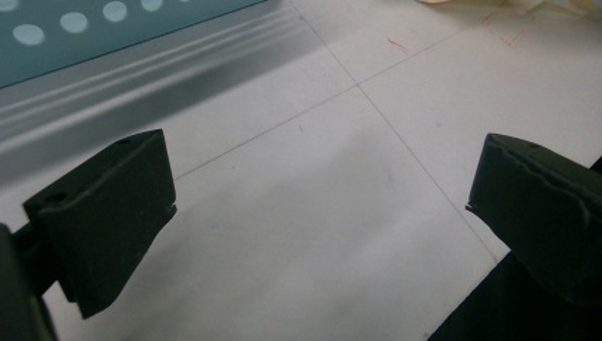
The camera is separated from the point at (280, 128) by 15 centimeters.
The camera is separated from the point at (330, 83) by 16 centimeters.
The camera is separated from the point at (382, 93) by 17 centimeters.
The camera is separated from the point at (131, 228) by 7 centimeters.
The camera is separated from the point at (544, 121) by 19 centimeters.
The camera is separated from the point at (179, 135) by 13 centimeters.
